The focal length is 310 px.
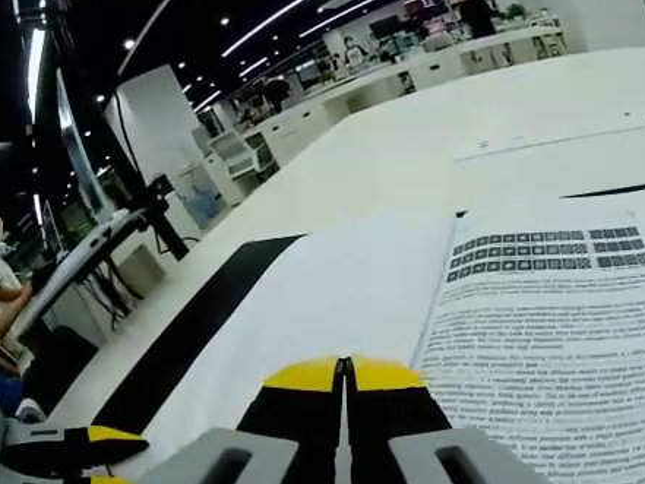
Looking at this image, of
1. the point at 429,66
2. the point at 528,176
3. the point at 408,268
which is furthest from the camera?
the point at 429,66

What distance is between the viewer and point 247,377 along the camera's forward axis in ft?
0.625

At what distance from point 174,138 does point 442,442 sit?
490.4 cm

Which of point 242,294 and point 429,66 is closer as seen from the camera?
point 242,294

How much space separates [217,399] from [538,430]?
0.190 m

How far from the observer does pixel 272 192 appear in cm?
58.0

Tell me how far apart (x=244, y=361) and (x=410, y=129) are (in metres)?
0.467

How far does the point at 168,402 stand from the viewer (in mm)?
202

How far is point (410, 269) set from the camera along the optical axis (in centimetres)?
20.0

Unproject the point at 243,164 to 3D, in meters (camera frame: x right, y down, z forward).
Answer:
(-0.837, -0.808, 3.112)

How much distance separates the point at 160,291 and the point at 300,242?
0.265m

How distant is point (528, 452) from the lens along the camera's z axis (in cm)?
7.4

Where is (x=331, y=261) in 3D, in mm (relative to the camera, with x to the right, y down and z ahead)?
(7, 16, 265)

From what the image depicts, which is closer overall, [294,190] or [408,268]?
[408,268]

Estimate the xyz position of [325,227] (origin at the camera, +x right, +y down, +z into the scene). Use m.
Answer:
(0.003, -0.016, 0.337)

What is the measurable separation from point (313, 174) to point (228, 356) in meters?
0.386

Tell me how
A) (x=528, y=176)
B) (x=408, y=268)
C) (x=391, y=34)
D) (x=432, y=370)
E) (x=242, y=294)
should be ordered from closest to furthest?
1. (x=432, y=370)
2. (x=408, y=268)
3. (x=528, y=176)
4. (x=242, y=294)
5. (x=391, y=34)

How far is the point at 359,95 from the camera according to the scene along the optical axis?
2891 millimetres

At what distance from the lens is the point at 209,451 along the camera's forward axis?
5.1cm

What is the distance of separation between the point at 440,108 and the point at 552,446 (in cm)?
60.7

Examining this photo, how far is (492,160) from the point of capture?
0.924 ft

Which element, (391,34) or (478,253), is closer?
(478,253)

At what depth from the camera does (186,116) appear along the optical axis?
4.273m
